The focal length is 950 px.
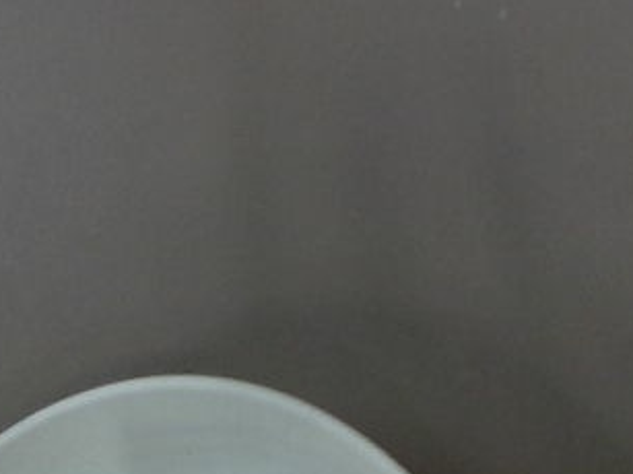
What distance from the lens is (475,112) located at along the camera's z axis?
0.848 ft

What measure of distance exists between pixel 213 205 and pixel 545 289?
0.104 meters

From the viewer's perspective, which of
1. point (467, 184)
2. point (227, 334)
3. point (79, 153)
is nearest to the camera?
point (467, 184)

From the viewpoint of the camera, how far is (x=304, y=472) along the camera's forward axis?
0.251 metres

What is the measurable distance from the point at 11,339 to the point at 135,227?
53 mm

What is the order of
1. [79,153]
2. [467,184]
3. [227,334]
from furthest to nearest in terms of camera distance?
1. [79,153]
2. [227,334]
3. [467,184]

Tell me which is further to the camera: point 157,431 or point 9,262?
point 9,262

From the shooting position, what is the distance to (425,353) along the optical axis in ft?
0.827

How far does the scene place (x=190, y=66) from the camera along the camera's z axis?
0.305 metres

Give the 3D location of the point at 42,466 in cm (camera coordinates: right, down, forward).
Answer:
(-7.3, 6.1, 27.5)

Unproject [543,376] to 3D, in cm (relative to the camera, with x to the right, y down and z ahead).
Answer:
(5.7, 3.5, 23.7)

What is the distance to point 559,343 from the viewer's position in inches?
9.33

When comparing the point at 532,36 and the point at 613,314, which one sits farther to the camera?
the point at 532,36

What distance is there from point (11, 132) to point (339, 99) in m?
0.122

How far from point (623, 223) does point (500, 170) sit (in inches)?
1.43

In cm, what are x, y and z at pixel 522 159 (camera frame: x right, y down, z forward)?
(5.5, -2.0, 25.0)

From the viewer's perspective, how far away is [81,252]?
1.012 feet

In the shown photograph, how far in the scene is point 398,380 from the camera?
0.833 ft

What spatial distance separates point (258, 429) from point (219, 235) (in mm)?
61

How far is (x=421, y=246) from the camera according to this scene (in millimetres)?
258

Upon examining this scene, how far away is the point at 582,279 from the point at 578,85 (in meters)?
0.052

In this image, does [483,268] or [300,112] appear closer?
[483,268]

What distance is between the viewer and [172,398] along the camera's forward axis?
0.261 m
